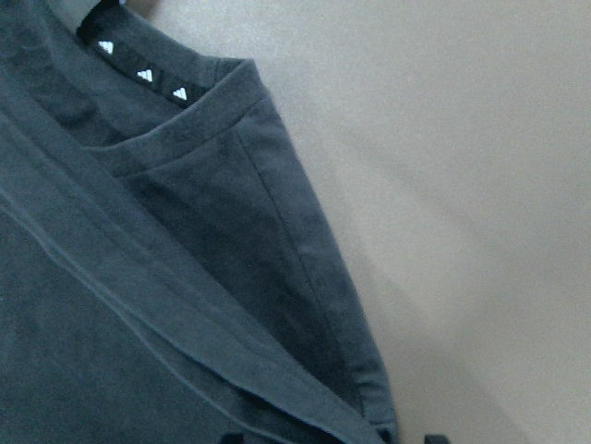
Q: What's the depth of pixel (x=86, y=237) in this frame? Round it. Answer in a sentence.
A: The depth is 0.17 meters.
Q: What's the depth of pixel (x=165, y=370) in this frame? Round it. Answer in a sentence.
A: The depth is 0.17 meters.
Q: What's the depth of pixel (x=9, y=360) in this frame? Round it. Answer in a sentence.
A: The depth is 0.18 meters.
